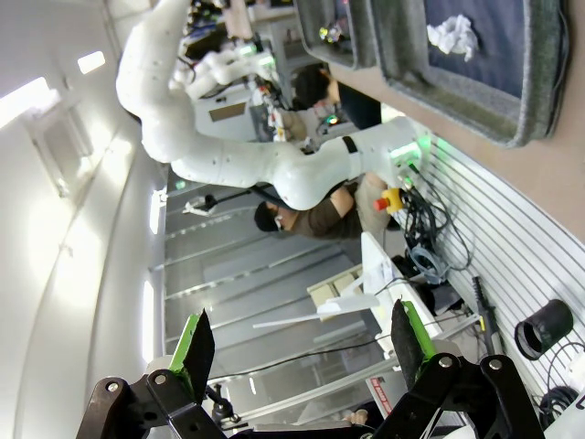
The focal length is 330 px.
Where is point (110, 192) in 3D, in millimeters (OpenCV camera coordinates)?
(-1893, -375, 3137)

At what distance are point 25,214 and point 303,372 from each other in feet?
8.859

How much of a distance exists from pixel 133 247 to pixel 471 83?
3.482m

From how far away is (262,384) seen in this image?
289.9cm

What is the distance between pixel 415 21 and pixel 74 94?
358.6 centimetres

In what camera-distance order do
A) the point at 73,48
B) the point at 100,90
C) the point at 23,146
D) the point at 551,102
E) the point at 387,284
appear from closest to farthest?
the point at 551,102, the point at 387,284, the point at 23,146, the point at 73,48, the point at 100,90

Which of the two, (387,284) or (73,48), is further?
(73,48)

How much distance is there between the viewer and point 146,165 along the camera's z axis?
459.3 centimetres

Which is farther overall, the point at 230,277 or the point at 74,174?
the point at 230,277

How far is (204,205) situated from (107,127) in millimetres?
2265

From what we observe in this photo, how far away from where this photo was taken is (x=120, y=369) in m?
2.138

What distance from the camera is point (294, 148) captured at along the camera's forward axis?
2.742 ft

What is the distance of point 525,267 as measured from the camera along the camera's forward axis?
566 mm

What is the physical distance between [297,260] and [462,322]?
128.22 inches

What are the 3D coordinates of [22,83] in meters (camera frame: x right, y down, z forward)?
(-2.148, -1.156, 1.849)

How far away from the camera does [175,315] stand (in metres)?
3.447

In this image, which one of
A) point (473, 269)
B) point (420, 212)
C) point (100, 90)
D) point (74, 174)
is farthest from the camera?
point (100, 90)

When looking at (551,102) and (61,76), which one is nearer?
(551,102)

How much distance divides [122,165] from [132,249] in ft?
3.841

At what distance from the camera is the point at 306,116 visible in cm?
257.5

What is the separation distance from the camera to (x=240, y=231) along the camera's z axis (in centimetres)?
438.0

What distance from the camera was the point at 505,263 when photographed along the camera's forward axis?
2.052 feet

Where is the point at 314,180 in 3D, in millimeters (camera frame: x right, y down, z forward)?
(55, -111, 774)
